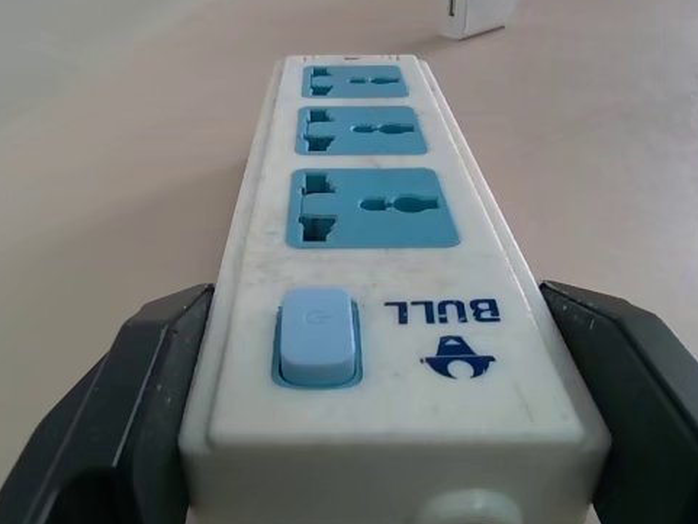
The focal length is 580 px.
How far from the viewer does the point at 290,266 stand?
0.103 metres

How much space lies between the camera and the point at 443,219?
0.382 ft

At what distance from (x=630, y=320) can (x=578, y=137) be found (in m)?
0.168

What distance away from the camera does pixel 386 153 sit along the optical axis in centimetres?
14.6

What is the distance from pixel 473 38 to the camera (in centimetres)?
34.4

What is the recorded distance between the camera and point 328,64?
0.205 m

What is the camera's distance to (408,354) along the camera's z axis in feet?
0.276

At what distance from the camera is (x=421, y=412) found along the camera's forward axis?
0.248 ft

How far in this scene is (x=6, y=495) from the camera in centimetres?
5.9

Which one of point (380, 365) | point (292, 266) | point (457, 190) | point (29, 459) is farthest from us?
point (457, 190)

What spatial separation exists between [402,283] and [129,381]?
0.047 metres

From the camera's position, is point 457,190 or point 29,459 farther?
point 457,190

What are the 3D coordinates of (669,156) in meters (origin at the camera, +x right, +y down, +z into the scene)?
(0.117, -0.039, 0.212)

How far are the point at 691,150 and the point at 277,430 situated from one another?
0.207m

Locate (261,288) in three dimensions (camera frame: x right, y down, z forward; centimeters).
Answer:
(-1.5, 0.4, 9.7)

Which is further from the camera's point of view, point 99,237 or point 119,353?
point 99,237

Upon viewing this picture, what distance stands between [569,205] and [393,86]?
0.069 m

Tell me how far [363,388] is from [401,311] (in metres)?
0.017

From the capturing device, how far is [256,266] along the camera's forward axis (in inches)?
4.06

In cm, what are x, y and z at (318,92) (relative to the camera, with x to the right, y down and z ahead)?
(-1.0, -5.6, 18.9)

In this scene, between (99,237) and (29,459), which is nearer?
(29,459)

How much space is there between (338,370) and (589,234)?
12.2 centimetres

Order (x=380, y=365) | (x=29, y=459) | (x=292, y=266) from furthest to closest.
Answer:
1. (x=292, y=266)
2. (x=380, y=365)
3. (x=29, y=459)
